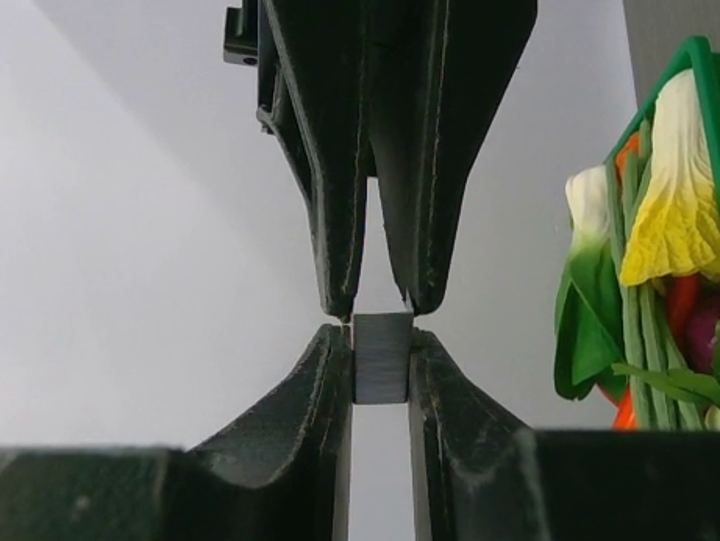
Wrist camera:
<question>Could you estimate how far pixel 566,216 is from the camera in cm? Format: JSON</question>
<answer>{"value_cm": 71.2}</answer>
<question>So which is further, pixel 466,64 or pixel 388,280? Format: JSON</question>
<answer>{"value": "pixel 388,280"}</answer>
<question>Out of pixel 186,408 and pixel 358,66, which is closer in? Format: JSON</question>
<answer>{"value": "pixel 358,66"}</answer>
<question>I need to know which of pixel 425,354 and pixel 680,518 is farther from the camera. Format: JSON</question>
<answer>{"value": "pixel 425,354"}</answer>
